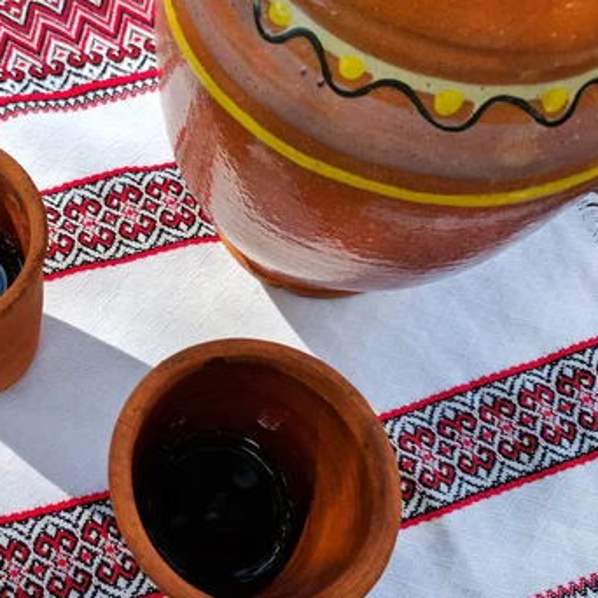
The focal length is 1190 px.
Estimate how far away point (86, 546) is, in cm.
33.6
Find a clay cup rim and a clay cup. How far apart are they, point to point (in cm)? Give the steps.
Clay cup rim: at (364, 438), depth ≈ 28.9 cm
Clay cup: at (305, 455), depth ≈ 31.5 cm
Offset across the image ≈ 1.3 cm
Depth offset = 31.5 − 28.9 = 2.6 cm
Total distance = √(offset across the image² + depth offset²) = √(1.3² + 2.6²) = 2.9 cm
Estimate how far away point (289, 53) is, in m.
0.253
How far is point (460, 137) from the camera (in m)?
0.250
